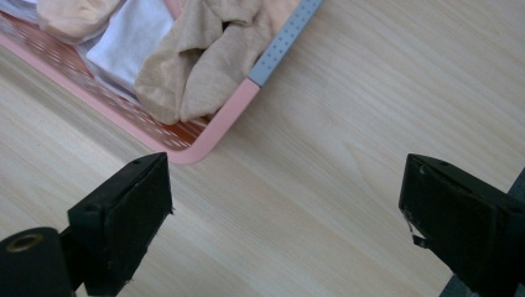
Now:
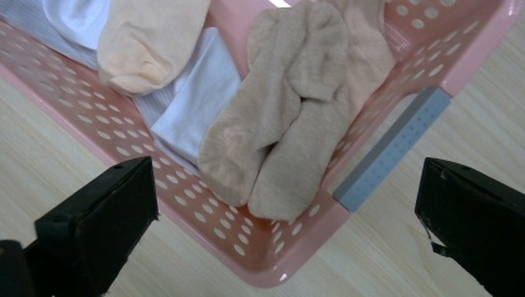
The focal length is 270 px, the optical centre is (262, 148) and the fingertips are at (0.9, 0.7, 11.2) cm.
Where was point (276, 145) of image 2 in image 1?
[201, 56]
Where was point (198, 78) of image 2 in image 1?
[130, 14]
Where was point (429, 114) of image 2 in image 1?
[310, 3]
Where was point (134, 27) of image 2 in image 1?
out of view
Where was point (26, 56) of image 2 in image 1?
out of view
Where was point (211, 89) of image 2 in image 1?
[144, 27]
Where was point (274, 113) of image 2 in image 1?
[193, 24]
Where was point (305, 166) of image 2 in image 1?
[225, 67]
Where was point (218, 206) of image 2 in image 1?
[155, 124]
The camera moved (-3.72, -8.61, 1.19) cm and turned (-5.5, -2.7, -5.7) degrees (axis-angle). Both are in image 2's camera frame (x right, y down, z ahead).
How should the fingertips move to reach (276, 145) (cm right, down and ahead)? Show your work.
Same point in image 1: (201, 56)
Lens distortion: small
Corrected for the turn = (201, 56) rotated by (5.5, 2.7, 5.7) degrees = (223, 22)
Parallax in y = 22 - 145 = -123 px
Pixels from centre = 22 - 148 = -126 px
Depth = (focal length × move down - pixels from centre × move ahead) / parallax = (270 × (-8.61) - (-126) × 1.19) / (-123) = (-2324.7 - (-149.94)) / (-123) = -2174.76 / (-123) = 17.7 cm
Right of the camera = (x - centre x) × depth / focal length = (276 - 262) × 17.7 / 270 = 0.9 cm
Down from the camera = (y - centre y) × depth / focal length = (145 - 148) × 17.7 / 270 = -0.2 cm
From the fingertips = (right, down, depth) - fingertips = (0.9, -0.2, 17.7) - (0.9, 0.7, 11.2) = (0.0, -0.9, 6.5) cm
If I closed now, would that point be between the fingertips? no
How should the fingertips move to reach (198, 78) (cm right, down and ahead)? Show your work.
Same point in image 1: (130, 14)
Lens distortion: small
Corrected for the turn = (130, 14) rotated by (5.5, 2.7, 5.7) degrees = (154, -29)
Parallax in y = -29 - 78 = -107 px
Pixels from centre = -29 - 148 = -177 px
Depth = (focal length × move down - pixels from centre × move ahead) / parallax = (270 × (-8.61) - (-177) × 1.19) / (-107) = (-2324.7 - (-210.63)) / (-107) = -2114.07 / (-107) = 19.8 cm
Right of the camera = (x - centre x) × depth / focal length = (198 - 262) × 19.8 / 270 = -4.7 cm
Down from the camera = (y - centre y) × depth / focal length = (78 - 148) × 19.8 / 270 = -5.1 cm
From the fingertips = (right, down, depth) - fingertips = (-4.7, -5.1, 19.8) - (0.9, 0.7, 11.2) = (-5.6, -5.8, 8.6) cm
If I closed now, would that point be between the fingertips? no
